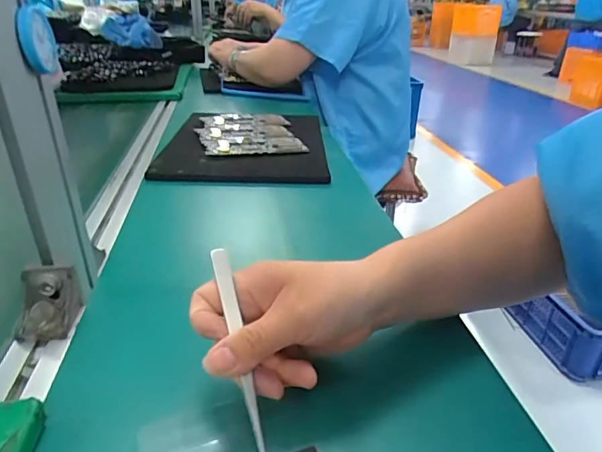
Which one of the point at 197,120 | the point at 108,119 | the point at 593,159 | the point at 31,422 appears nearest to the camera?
the point at 31,422

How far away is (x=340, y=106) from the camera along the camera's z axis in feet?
3.515

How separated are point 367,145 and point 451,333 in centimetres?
82.8

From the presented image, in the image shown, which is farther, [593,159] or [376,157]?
[376,157]

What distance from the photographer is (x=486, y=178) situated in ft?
8.444

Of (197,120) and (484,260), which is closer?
(484,260)

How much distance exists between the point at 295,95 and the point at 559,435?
1.094m

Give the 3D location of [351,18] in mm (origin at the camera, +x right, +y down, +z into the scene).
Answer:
(105, -429, 947)

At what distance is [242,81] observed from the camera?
1.125 m

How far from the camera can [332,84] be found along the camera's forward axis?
1040 mm

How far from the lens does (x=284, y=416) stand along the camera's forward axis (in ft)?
0.937

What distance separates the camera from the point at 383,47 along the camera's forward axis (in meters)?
1.027

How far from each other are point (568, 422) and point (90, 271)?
1.270 metres

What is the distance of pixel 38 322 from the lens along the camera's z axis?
0.327 meters

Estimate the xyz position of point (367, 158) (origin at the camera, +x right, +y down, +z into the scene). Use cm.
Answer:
(16.6, -16.8, 113.2)

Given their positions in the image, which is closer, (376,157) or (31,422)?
(31,422)

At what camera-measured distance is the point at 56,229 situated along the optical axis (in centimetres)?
33.9

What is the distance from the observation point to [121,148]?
3.242 ft

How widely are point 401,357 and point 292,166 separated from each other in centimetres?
36.3

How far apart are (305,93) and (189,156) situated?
48.8 centimetres

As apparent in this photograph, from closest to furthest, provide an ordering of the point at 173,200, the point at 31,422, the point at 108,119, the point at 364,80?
the point at 31,422 < the point at 173,200 < the point at 108,119 < the point at 364,80

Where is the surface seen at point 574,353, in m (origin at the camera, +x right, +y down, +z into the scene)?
(0.730, 0.341, 1.190)

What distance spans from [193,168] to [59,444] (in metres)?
0.392
